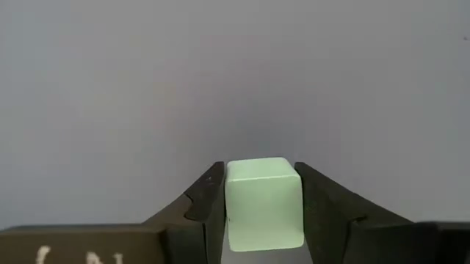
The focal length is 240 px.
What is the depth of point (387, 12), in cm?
9.8
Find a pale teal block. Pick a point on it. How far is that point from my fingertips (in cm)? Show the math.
Where the fingertips would meet: pixel (259, 175), depth ≈ 11.0 cm
Pale teal block: pixel (263, 183), depth ≈ 8.7 cm
Ahead = object depth − fingertip depth = 8.7 − 11.0 = -2.3 cm
Right of the fingertips ≈ -0.1 cm
Down from the fingertips ≈ -0.1 cm
Distance = √(ahead² + right² + down²) = √((-2.3)² + (-0.1)² + (-0.1)²) = 2.3 cm
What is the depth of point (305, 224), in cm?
8.6
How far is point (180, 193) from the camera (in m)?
0.111
